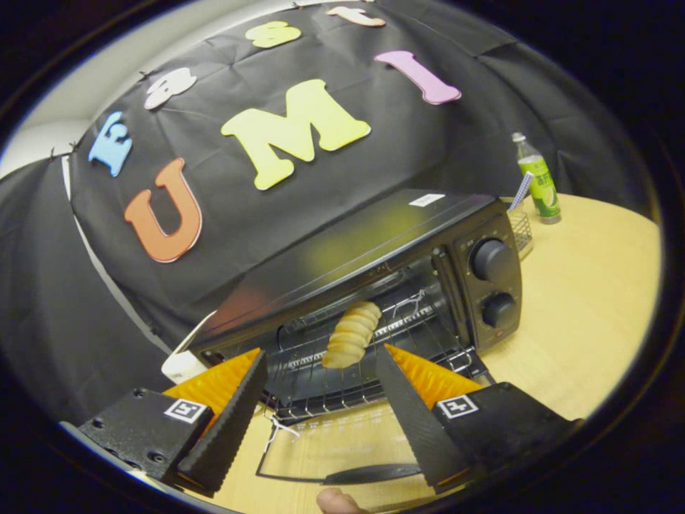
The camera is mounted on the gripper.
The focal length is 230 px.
- which farther the spot at pixel (437, 183) vs the spot at pixel (341, 441): the spot at pixel (437, 183)
- range the spot at pixel (341, 441) to the spot at pixel (437, 183): 61.9 centimeters
- measured distance the spot at pixel (486, 228) to the spot at pixel (369, 323): 17.4 centimeters
